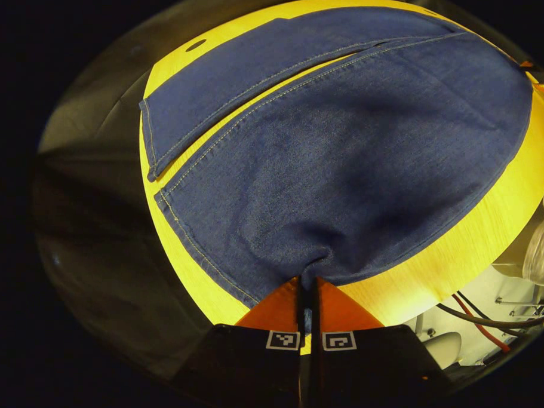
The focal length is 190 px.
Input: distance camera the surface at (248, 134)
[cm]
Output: Approximately 15.0 cm.
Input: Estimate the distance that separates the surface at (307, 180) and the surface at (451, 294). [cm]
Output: Around 16.5 cm, point to point.
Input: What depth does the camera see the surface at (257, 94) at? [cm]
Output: Maybe 15.9 cm.
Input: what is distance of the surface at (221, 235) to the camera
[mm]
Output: The depth is 158 mm.
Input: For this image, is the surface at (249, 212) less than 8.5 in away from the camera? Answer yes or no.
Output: yes
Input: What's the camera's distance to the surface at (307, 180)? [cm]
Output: The depth is 13.2 cm.
